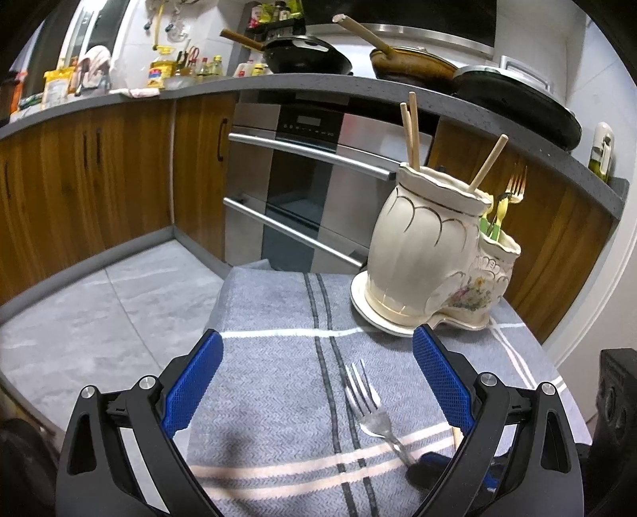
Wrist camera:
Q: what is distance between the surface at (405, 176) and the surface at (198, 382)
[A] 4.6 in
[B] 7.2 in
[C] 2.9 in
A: B
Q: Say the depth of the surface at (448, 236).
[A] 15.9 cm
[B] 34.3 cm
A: A
